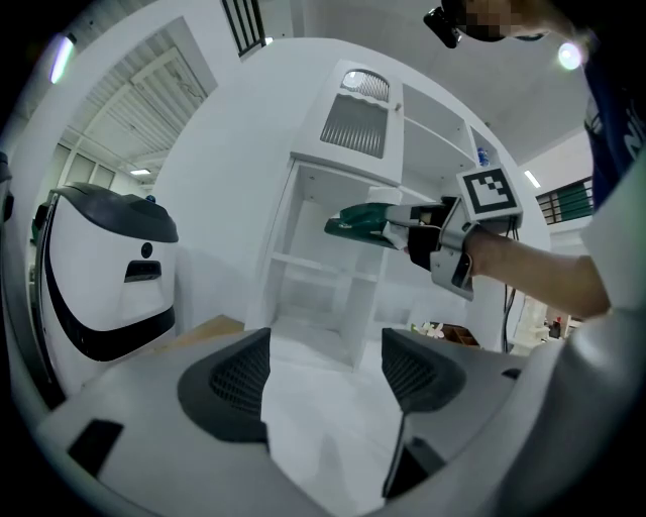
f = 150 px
measured depth of the pack @ (361, 221) (metres): 0.258
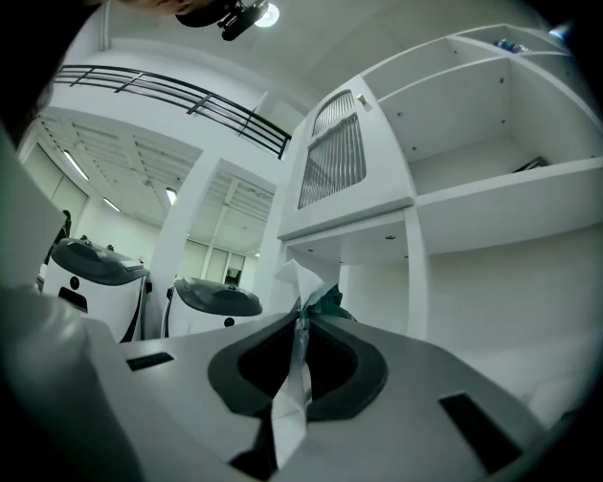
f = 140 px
measured depth of the crinkled wrapper @ (301, 339) (metres): 0.095
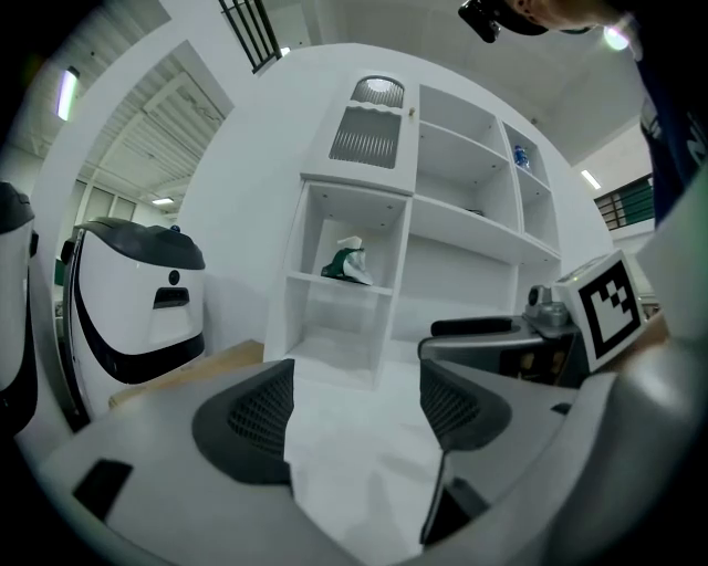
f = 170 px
measured depth of the spot at pixel (270, 260) (metres): 0.703
